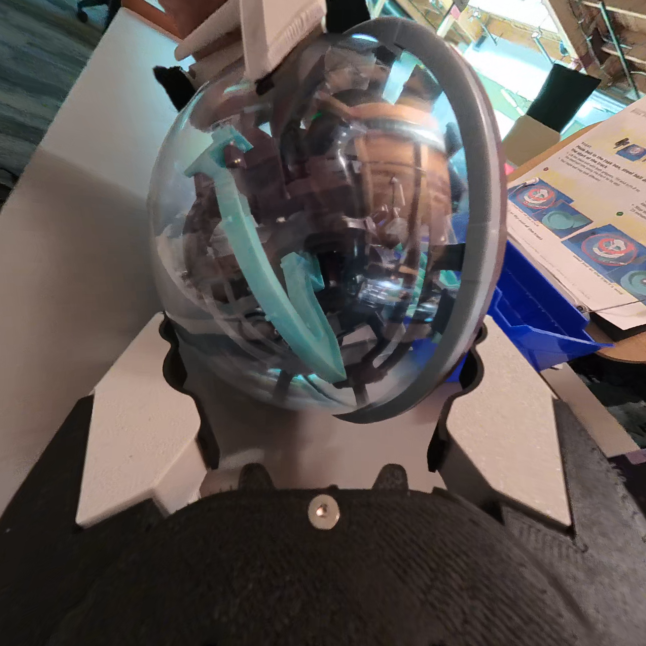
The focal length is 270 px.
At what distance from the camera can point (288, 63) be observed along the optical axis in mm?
73

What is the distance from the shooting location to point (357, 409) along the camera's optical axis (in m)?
0.102

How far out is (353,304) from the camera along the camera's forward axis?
0.282 feet

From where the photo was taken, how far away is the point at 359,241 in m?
0.080

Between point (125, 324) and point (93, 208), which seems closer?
point (125, 324)

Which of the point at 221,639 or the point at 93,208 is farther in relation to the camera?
the point at 93,208

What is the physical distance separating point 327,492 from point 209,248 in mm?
78

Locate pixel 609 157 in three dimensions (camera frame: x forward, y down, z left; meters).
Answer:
(0.388, -0.237, -0.410)

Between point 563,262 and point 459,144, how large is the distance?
0.405 m

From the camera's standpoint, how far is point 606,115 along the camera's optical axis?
15.771 ft

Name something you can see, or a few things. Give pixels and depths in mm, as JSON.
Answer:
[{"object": "sheet", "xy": [576, 227], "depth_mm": 375}, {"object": "bin", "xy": [531, 314], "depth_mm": 359}]

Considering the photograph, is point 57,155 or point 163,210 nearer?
point 163,210

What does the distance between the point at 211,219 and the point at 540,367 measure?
1.201 feet

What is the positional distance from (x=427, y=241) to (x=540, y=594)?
0.075m

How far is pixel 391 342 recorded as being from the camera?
8.9 cm

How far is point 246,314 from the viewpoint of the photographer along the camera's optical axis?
0.090 m

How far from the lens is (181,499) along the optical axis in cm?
6.4

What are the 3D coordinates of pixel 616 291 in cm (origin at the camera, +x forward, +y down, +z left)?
(32.5, -3.7, -35.2)
